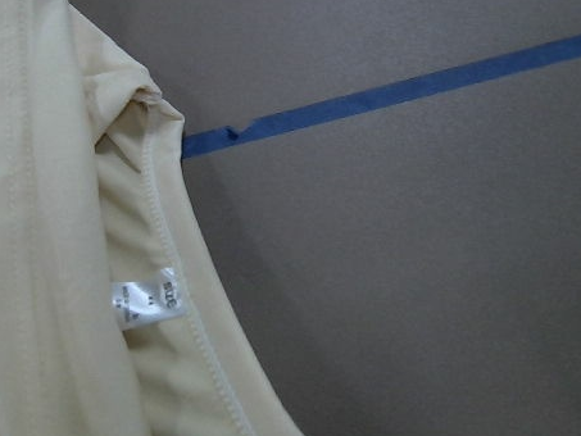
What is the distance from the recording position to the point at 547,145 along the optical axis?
0.753 feet

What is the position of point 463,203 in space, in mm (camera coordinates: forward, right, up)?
(224, 65, 6)

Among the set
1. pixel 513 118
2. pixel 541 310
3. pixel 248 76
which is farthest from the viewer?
pixel 248 76

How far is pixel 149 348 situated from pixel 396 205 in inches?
4.10

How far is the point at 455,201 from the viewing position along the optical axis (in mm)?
225

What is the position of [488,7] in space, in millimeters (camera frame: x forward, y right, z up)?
(257, 86, 92)

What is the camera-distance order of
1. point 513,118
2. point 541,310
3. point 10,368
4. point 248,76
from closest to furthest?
point 10,368, point 541,310, point 513,118, point 248,76

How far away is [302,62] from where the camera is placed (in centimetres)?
25.6

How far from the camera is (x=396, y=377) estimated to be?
203 millimetres

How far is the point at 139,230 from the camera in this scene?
0.222 meters

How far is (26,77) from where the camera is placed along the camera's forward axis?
0.218 metres

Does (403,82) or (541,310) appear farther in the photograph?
(403,82)

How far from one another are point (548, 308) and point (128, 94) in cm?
17.5

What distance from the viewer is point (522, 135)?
0.761 ft

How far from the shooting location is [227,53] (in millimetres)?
262

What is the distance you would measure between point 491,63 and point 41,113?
0.178 metres

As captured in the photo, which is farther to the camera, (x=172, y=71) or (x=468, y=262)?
(x=172, y=71)

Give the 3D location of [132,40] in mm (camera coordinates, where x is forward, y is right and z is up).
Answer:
(271, -73, 82)

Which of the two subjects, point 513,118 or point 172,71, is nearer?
point 513,118

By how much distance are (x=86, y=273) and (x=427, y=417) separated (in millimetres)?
120

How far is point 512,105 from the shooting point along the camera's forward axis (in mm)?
237

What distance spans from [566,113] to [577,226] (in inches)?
1.88

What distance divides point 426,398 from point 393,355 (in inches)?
0.68
